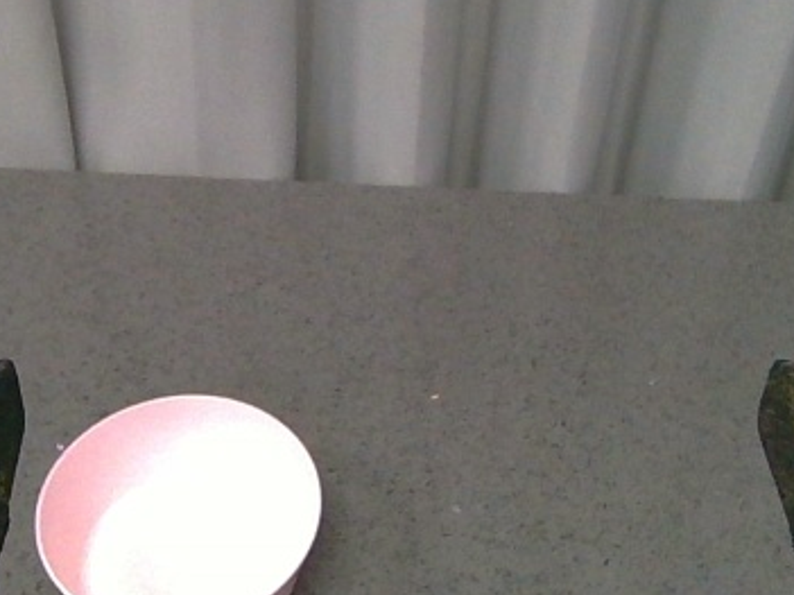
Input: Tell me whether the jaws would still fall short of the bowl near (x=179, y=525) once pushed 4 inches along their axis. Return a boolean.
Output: true
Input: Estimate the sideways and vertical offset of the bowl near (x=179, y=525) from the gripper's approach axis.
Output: 2.6 inches to the left, 11.4 inches down
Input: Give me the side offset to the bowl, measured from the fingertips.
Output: 2.6 inches to the left
